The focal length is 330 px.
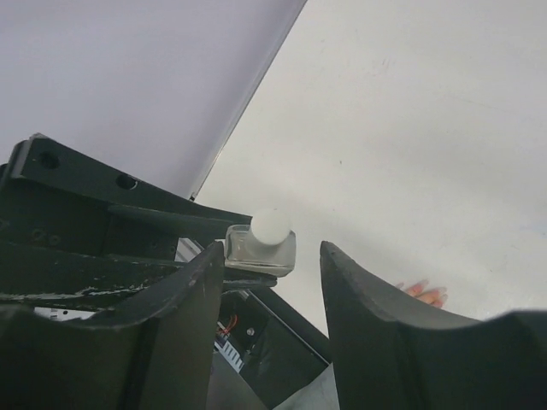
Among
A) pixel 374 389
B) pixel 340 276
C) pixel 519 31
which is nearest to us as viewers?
pixel 374 389

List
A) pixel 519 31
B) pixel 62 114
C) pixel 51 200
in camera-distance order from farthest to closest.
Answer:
1. pixel 62 114
2. pixel 519 31
3. pixel 51 200

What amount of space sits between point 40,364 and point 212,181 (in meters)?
0.766

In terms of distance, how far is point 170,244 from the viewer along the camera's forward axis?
0.205 metres

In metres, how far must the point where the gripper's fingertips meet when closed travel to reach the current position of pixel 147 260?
0.061

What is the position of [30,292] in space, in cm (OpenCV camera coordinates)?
(-9.6, 3.3, 12.9)

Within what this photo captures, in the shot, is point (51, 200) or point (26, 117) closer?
point (51, 200)

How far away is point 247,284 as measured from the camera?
170 millimetres

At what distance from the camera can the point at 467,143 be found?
50.9cm

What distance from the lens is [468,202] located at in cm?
49.0

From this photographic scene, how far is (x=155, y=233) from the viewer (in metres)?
0.196

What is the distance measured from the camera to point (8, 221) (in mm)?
139

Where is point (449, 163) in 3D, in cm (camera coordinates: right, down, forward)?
(27.2, -7.1, 51.6)

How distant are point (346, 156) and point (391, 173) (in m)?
0.091

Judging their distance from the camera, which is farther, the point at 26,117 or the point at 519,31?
the point at 26,117

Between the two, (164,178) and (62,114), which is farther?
(164,178)

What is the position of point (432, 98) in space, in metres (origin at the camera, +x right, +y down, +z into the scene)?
(0.264, -0.185, 0.553)

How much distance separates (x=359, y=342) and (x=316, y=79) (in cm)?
68.8

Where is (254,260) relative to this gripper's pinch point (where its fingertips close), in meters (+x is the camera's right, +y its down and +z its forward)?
(-0.008, 0.006, 0.009)

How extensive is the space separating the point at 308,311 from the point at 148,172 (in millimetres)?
484

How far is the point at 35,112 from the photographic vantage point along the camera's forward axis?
22.48 inches

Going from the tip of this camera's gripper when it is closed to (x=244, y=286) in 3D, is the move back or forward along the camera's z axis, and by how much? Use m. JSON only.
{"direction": "forward", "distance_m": 0.026}

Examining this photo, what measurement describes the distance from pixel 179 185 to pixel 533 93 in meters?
0.736

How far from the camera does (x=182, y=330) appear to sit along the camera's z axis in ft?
0.263

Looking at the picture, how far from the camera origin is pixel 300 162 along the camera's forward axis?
665 millimetres

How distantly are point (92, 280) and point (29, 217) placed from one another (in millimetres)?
40

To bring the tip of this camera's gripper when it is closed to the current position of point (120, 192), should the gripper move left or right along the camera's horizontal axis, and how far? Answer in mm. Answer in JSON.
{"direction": "left", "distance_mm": 72}
